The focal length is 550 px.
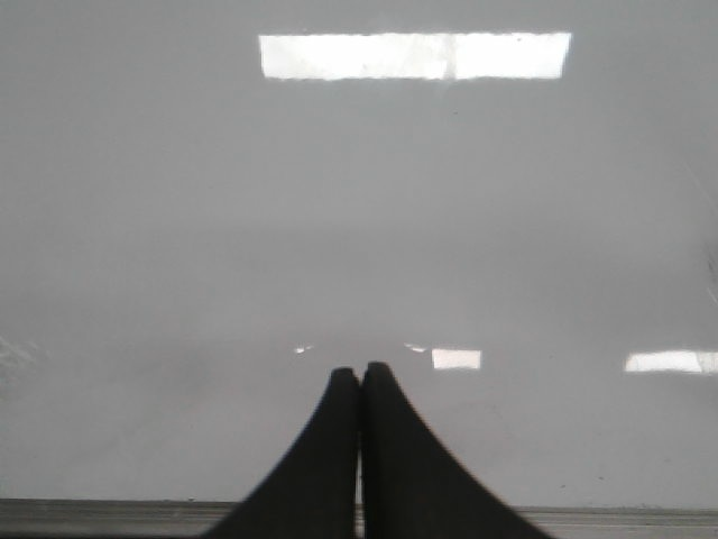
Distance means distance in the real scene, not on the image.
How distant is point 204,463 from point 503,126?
258 millimetres

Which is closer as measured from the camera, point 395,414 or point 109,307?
point 395,414

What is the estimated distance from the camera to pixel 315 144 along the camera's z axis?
12.77 inches

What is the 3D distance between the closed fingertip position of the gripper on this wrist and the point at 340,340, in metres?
0.199

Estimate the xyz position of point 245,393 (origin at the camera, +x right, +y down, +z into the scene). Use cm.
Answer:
(-6.7, 7.7, 31.3)

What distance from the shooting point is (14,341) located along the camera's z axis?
0.314m

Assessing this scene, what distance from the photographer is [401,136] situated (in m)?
0.325

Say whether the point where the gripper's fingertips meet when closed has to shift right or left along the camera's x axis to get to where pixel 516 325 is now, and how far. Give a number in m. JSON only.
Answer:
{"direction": "right", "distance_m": 0.087}

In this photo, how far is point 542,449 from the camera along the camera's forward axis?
1.020ft

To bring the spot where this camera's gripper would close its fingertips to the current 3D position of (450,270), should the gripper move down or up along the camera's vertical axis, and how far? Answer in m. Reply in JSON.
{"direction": "up", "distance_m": 0.025}

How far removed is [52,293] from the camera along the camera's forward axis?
317 mm

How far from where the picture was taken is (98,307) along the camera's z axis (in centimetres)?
31.6

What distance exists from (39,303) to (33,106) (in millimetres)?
116

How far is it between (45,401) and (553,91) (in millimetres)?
342

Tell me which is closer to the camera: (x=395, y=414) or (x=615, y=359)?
(x=395, y=414)

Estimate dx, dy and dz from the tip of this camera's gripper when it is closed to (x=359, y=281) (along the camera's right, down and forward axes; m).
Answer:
(-0.003, -0.018, 0.201)

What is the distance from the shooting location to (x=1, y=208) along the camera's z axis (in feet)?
1.051

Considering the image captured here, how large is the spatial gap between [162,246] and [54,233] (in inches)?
2.45

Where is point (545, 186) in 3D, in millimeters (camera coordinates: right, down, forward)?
(107, -41, 322)

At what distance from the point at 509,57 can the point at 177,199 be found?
0.213 metres

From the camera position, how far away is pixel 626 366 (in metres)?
0.315

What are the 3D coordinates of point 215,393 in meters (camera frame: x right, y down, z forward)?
(-0.084, 0.077, 0.312)

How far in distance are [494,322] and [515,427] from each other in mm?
59

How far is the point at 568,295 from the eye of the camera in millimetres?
318
